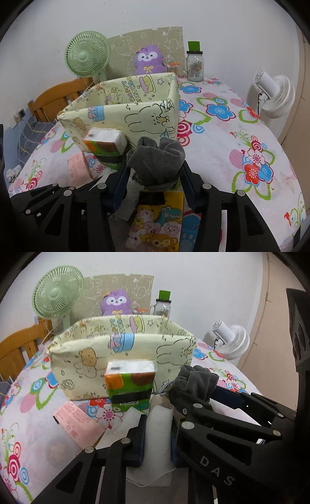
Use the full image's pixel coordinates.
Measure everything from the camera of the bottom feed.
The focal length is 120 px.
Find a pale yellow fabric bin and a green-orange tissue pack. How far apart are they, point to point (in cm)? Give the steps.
Pale yellow fabric bin: at (120, 349), depth ≈ 12.0 cm
Green-orange tissue pack: at (130, 385), depth ≈ 12.4 cm
Gap across the image ≈ 4.1 cm
Depth gap = 12.4 - 12.0 = 0.4 cm
Distance = √(gap across the image² + depth gap²) = √(4.1² + 0.4²) = 4.1 cm
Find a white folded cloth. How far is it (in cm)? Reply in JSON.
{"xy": [157, 436], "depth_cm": 8.9}
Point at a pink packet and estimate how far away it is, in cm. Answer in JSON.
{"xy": [77, 423], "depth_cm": 12.5}
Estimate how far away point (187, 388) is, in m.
0.115
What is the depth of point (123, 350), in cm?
12.1
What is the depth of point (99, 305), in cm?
44.4
